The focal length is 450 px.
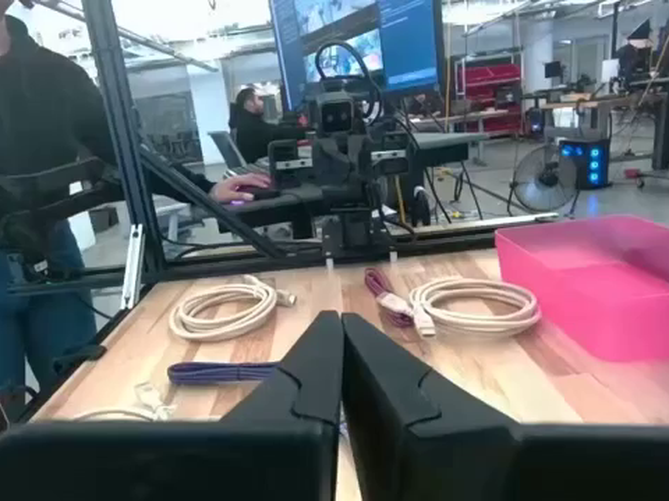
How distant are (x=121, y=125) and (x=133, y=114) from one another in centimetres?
2.8

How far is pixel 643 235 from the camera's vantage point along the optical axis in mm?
626

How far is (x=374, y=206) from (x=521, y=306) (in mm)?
295

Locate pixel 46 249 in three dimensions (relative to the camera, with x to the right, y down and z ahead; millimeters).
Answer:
(-529, -1, 789)

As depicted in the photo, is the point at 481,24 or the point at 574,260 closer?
the point at 574,260

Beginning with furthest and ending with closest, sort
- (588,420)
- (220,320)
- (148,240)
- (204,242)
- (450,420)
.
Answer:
(204,242)
(148,240)
(220,320)
(588,420)
(450,420)

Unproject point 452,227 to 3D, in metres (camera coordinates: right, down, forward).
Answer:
(0.221, -0.043, 0.880)

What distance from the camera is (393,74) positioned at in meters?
1.105

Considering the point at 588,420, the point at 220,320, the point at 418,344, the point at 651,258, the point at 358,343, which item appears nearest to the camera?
the point at 358,343

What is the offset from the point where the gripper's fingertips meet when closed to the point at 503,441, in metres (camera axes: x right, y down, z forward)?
(0.013, -0.003, -0.071)

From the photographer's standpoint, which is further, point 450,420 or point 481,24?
point 481,24

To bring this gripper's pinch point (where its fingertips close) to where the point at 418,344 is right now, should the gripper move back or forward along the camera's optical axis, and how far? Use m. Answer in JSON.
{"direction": "forward", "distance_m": 0.391}

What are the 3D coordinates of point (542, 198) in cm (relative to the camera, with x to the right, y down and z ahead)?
(193.3, -48.7, 439.4)

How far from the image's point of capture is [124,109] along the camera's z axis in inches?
27.29

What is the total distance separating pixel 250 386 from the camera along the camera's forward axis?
0.446 meters

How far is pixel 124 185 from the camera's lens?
2.379 feet

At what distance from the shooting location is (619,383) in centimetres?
40.7

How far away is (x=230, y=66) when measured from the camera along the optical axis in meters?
4.330

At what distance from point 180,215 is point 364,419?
2.743 feet

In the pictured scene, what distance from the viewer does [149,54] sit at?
13.612 ft

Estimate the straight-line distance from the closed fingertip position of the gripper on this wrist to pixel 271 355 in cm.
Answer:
41.2

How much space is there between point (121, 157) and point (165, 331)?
0.311 meters

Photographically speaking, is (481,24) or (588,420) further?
(481,24)

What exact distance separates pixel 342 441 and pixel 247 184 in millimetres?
537

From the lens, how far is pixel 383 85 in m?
1.139

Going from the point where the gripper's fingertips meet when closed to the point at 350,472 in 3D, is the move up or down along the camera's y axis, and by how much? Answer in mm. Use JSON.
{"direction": "down", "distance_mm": 143}

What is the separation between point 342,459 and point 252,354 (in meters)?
0.197
